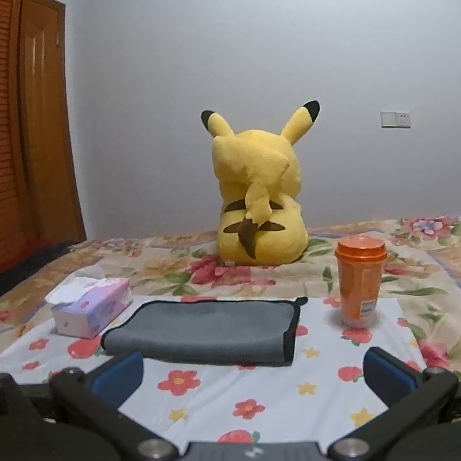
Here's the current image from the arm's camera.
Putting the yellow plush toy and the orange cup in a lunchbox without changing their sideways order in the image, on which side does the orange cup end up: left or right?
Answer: right
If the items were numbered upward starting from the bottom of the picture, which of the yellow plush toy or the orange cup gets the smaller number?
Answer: the orange cup
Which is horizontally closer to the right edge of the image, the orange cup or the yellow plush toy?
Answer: the orange cup
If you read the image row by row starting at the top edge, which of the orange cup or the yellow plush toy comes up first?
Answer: the yellow plush toy
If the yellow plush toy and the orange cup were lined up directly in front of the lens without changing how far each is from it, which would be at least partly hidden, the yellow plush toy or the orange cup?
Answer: the yellow plush toy
